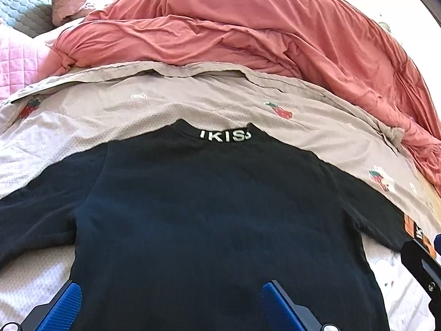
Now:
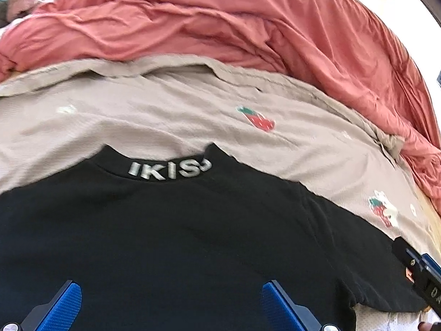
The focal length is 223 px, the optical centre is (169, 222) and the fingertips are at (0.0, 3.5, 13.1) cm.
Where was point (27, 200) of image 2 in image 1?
[127, 147]
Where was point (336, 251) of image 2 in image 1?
[340, 192]
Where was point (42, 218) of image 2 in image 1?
[141, 158]
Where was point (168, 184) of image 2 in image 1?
[225, 144]
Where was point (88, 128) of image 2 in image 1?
[164, 108]
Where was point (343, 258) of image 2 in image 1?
[346, 198]
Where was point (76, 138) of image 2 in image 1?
[156, 113]
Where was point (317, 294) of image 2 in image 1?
[328, 215]
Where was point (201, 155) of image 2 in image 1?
[246, 128]
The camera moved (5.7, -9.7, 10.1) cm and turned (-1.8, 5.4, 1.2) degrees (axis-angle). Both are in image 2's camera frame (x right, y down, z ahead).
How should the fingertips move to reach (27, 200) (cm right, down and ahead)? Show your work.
Match in image 1: (127, 147)
Lens distortion: too large to triangulate
Depth: about 20.5 cm
Right of the camera: about -15.5 cm
Down from the camera: about -2.4 cm
Offset = (right, down, depth) - fingertips = (-15.5, -2.4, 20.5) - (0.0, 3.5, 13.1) = (-15.5, -5.9, 7.4) cm
Between the fingers? no
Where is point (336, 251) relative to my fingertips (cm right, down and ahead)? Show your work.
Match in image 1: (340, 192)
Lens distortion: too large to triangulate
Depth: about 21.4 cm
Right of the camera: about 20.4 cm
Down from the camera: about 3.4 cm
Offset = (right, down, depth) - fingertips = (20.4, 3.4, 21.4) - (0.0, 3.5, 13.1) = (20.4, -0.1, 8.3) cm
Between the fingers? no
